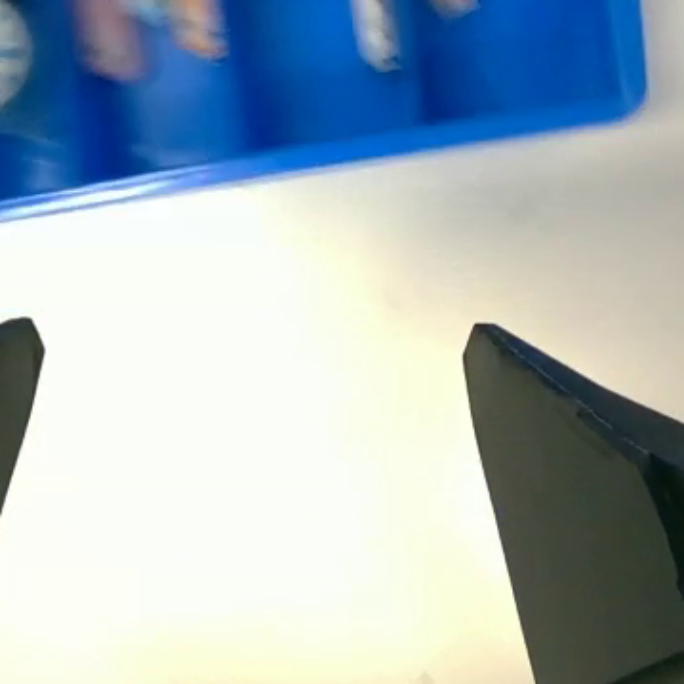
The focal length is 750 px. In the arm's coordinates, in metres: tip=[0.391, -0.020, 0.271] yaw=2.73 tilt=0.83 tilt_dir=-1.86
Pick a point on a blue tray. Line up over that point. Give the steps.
Blue tray: pixel (547, 58)
Spot straight below the gripper: (337, 256)
Gap right in the picture ≈ 0.106 m
Gap up in the picture ≈ 0.101 m
Picture right, in the arm's axes = (cos(yaw), sin(yaw)) = (cos(2.73), sin(2.73)) = (-0.916, 0.400)
Picture up, in the arm's axes = (-sin(yaw), cos(yaw)) = (-0.400, -0.916)
Move = gap right × picture right + gap up × picture up = 0.106 × (-0.916, 0.400) + 0.101 × (-0.400, -0.916) = (-0.137, -0.050) m
Goal = tip + move = (0.391, -0.020) + (-0.137, -0.050) = (0.254, -0.070) m
Distance to move = √((-0.137)² + (-0.050)²) = 0.146 m
Lined up before moving (within 0.02 m)? 0.146 ≥ 0.02, so no
